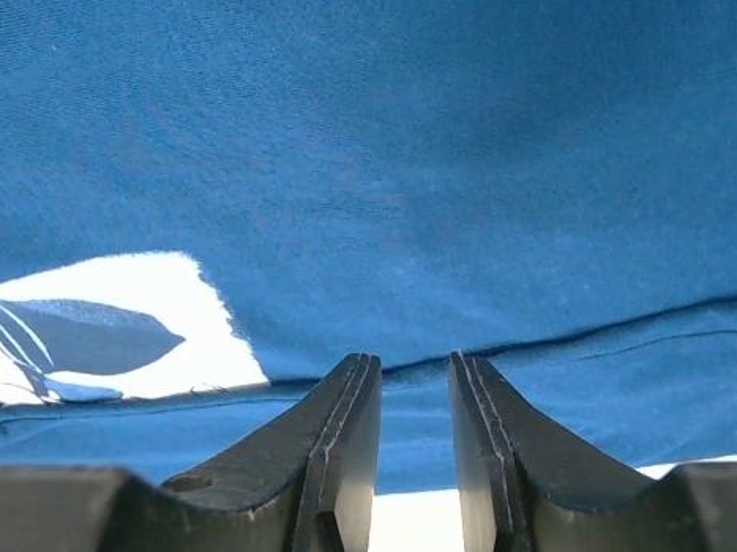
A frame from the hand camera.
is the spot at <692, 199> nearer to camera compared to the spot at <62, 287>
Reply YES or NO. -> YES
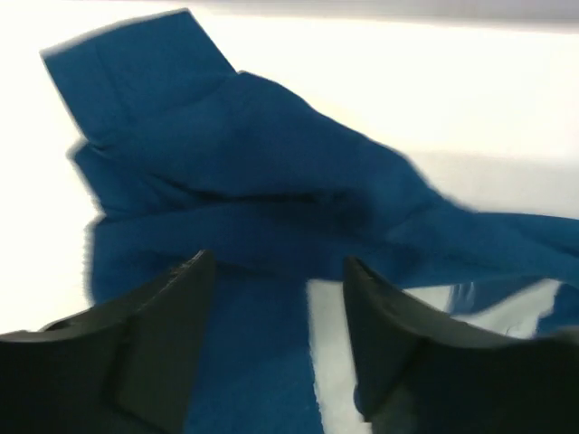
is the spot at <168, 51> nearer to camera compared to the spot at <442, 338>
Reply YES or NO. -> NO
